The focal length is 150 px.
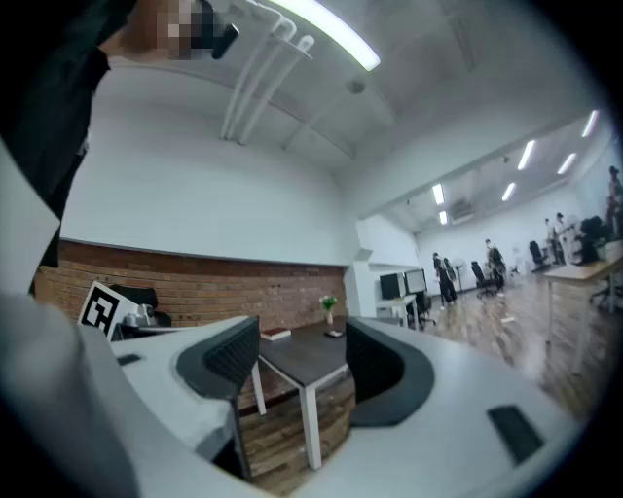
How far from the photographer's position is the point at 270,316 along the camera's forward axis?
4.236 feet

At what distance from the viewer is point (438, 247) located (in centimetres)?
420.7

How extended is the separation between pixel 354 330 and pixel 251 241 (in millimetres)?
1273

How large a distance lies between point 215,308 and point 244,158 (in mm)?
1548

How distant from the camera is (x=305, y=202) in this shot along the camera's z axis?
1.815m

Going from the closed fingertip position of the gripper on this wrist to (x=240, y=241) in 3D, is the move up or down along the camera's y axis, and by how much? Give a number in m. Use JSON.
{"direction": "up", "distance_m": 0.110}

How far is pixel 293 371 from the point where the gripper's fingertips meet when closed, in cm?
74.8

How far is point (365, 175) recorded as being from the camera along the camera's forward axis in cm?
204.6

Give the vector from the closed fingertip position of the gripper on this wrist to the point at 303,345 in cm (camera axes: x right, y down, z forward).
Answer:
(0.1, 63.6, 82.1)

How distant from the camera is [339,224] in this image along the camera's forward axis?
2.153 m

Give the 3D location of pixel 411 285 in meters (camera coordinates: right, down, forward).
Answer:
(2.127, 0.737, 2.498)

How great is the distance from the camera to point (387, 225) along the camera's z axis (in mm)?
3552

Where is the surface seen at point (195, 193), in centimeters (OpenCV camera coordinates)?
(-91.2, -46.5, 102.4)

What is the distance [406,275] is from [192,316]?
11.045 feet

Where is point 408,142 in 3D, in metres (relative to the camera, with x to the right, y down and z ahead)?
(1.413, -1.440, 1.488)

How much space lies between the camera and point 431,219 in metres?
4.271

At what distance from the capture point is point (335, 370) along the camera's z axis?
585 mm

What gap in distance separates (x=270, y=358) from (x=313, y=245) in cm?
121.9

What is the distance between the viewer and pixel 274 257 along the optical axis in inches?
53.07

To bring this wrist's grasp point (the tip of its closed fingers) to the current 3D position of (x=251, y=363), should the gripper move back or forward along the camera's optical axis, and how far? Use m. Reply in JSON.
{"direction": "back", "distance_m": 0.031}

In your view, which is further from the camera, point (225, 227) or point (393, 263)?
point (393, 263)

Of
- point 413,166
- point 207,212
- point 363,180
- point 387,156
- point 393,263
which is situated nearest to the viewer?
point 207,212

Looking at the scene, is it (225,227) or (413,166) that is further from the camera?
(413,166)

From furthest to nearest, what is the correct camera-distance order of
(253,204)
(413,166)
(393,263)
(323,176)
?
(393,263) > (323,176) > (413,166) > (253,204)

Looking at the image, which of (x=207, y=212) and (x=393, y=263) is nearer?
(x=207, y=212)

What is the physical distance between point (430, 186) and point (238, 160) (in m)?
2.301

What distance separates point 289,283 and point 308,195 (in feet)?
3.770
